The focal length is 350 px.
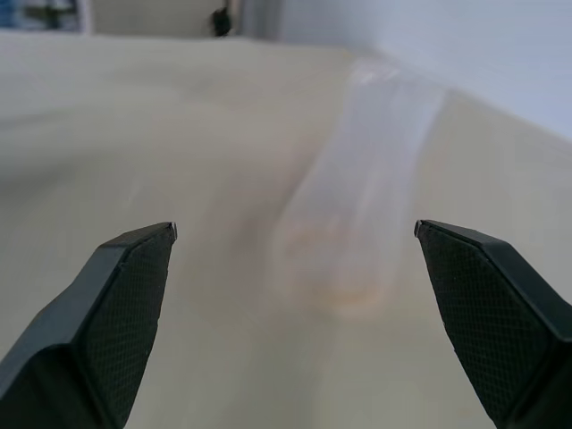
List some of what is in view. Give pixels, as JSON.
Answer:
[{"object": "bottle", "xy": [357, 205]}]

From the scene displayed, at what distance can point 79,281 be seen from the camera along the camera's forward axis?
0.213 ft

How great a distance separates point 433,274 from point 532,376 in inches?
1.41

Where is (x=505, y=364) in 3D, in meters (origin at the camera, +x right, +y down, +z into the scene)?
(0.042, 0.028, 0.066)

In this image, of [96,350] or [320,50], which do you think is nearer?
[96,350]

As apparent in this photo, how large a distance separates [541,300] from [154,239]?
0.082 metres

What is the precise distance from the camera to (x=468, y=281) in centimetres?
7.6

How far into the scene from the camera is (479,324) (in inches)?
2.86

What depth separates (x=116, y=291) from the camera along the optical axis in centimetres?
6.6

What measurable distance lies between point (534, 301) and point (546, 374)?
0.039 ft

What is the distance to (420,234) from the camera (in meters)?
0.101

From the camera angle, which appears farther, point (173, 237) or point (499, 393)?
point (173, 237)

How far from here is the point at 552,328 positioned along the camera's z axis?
0.057m

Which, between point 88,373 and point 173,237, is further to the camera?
point 173,237

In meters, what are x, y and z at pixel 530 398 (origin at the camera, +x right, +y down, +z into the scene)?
(0.044, 0.032, 0.061)

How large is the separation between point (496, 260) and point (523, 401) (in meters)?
0.026

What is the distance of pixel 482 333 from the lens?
0.236 feet

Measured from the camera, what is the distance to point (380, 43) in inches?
35.55
